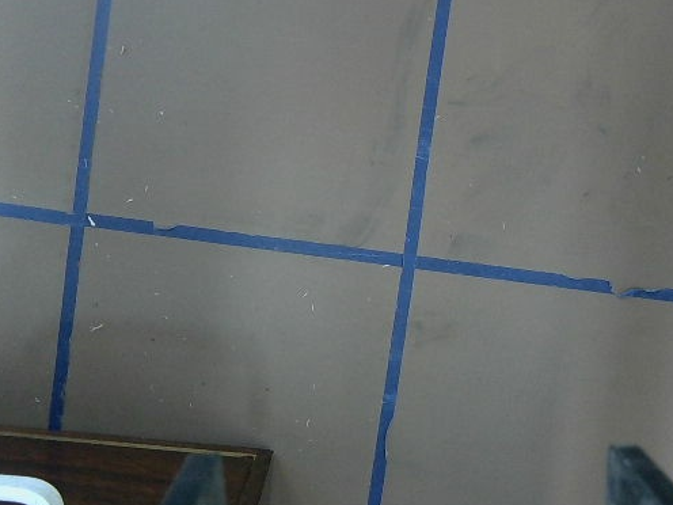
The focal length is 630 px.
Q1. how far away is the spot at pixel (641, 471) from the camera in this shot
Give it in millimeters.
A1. 129 millimeters

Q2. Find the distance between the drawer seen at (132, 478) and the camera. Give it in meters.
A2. 0.42 meters

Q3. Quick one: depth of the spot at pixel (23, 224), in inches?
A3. 18 inches

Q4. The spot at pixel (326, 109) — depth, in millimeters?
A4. 456 millimeters

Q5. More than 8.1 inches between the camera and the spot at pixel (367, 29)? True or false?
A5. true

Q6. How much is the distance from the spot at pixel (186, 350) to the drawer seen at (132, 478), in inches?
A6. 4 inches

